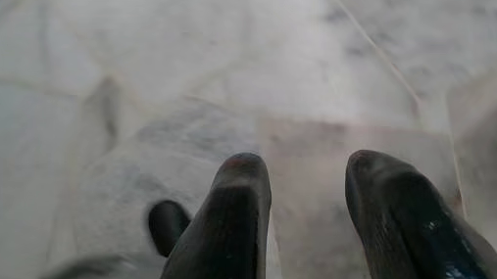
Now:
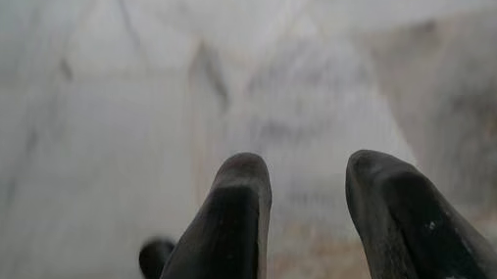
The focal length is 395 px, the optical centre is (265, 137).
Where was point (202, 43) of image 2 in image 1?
[108, 78]
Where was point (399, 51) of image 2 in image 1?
[299, 144]
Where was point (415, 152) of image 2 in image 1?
[280, 249]
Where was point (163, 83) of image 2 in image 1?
[57, 105]
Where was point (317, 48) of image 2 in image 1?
[219, 116]
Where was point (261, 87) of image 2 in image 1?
[150, 138]
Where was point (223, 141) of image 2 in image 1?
[95, 180]
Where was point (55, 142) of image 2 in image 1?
out of view
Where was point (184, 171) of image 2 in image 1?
[47, 197]
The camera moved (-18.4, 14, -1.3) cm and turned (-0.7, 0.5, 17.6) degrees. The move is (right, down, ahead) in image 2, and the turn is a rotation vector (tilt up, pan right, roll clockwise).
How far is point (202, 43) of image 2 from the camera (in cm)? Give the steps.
Same point in image 1: (108, 78)
Lens distortion: small
With the camera's turn undone = (108, 78) rotated by (0.7, -0.5, -17.6) degrees = (93, 124)
Parallax in x = 93 - 202 = -109 px
Pixels from centre = 93 - 265 = -172 px
Depth = (focal length * move right - pixels from centre * move ahead) / parallax = (395 * (-18.4) - (-172) * (-1.3)) / (-109) = (-7268 - 223.6) / (-109) = -7491.6 / (-109) = 68.7 cm
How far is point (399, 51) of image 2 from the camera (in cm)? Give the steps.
Same point in image 1: (299, 144)
Lens distortion: small
With the camera's turn undone = (299, 144) rotated by (0.7, -0.5, -17.6) degrees = (295, 129)
Parallax in x = 295 - 399 = -104 px
Pixels from centre = 295 - 265 = 30 px
Depth = (focal length * move right - pixels from centre * move ahead) / parallax = (395 * (-18.4) - 30 * (-1.3)) / (-104) = (-7268 - (-39)) / (-104) = -7229 / (-104) = 69.5 cm
